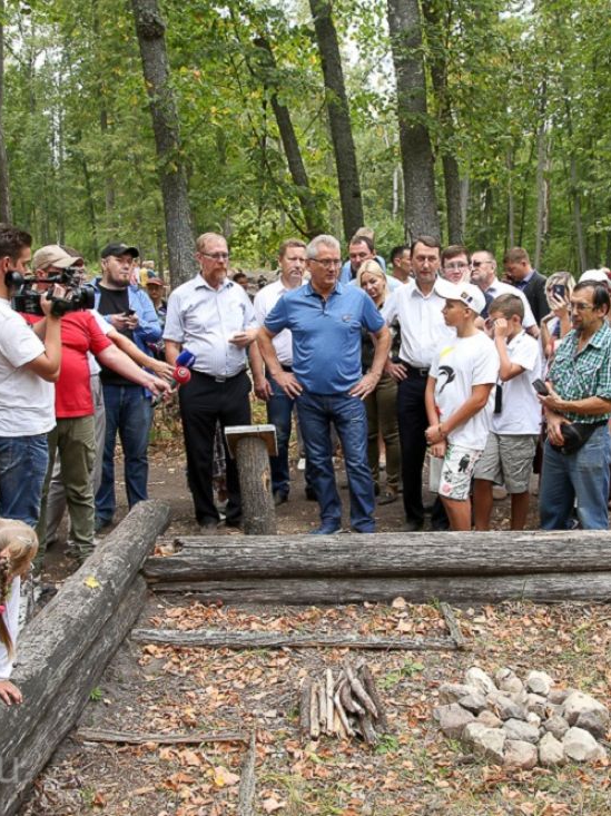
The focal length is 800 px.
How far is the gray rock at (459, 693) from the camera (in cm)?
361.7
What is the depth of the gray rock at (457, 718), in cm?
342.8
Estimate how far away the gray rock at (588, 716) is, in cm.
339.6
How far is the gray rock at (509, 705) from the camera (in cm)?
345.1
